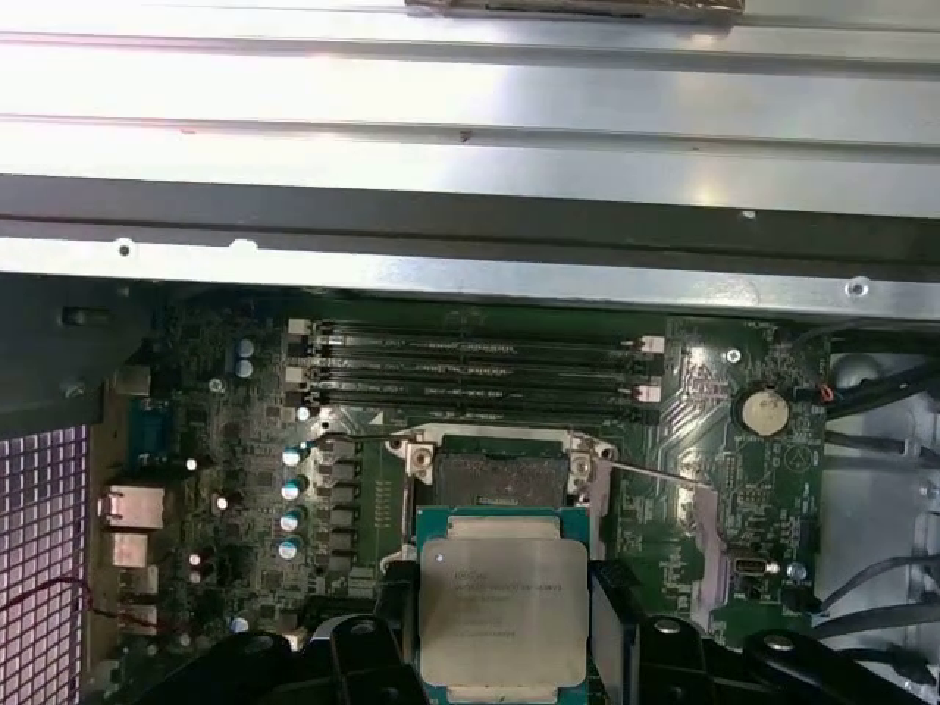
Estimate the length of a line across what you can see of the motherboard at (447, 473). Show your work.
Actual size ≈ 30.5 cm
Opposite edges: (125, 473), (820, 473)
Size in pixels = 820 - 125 = 695 px
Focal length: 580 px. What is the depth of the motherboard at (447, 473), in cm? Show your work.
Depth = focal length × actual size / size in pixels = 580 × 30.5 / 695 = 25.5 cm
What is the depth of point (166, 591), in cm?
25.6
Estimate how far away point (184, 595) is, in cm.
25.9
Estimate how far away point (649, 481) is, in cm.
25.9
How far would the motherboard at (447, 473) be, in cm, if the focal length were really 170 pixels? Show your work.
Depth = focal length × actual size / size in pixels = 170 × 30.5 / 695 = 7.5 cm
